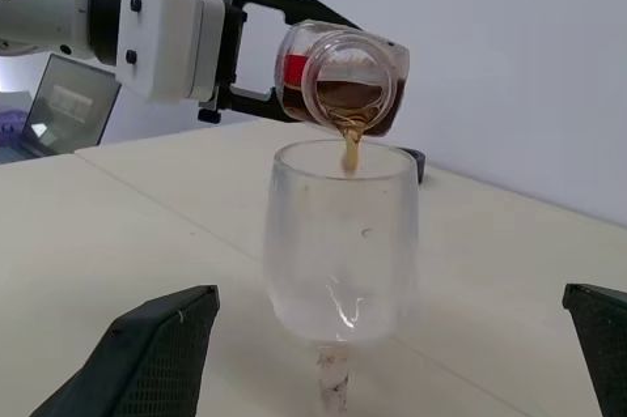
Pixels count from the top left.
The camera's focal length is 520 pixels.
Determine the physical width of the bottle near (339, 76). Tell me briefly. It's about 0.040 metres across.
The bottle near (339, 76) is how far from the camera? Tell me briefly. Roughly 0.209 metres from the viewpoint.
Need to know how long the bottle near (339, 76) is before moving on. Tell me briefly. I'd put the bottle near (339, 76) at 0.057 metres.
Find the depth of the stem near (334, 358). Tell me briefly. 0.225 metres, roughly.
